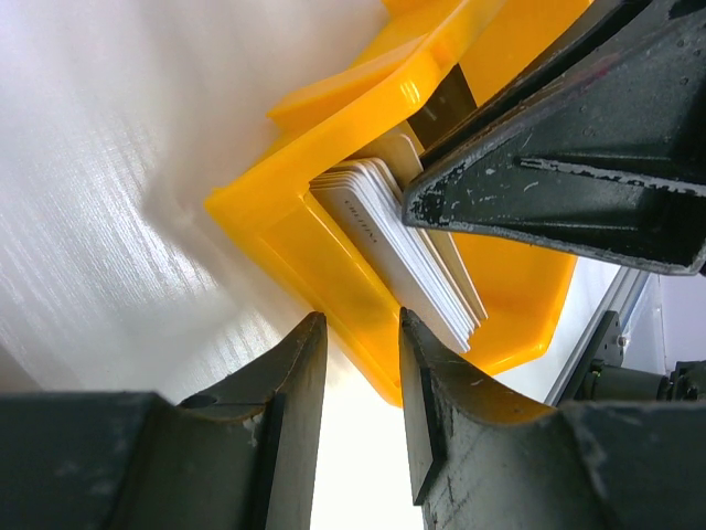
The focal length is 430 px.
Comparing how far the point at (317, 141) and the point at (361, 50) are from the camera, the farther is the point at (361, 50).
Comparing how far the point at (567, 317) and the point at (451, 198) are from the camera, the farther is the point at (567, 317).
Comparing how far the point at (221, 257) and the point at (91, 148) are from the camera, the farther is the point at (221, 257).
The real-world distance between the point at (361, 50) and the point at (221, 257) is approximately 4.6 inches.
The estimated depth of the point at (239, 362) from the camera is 6.3 inches.
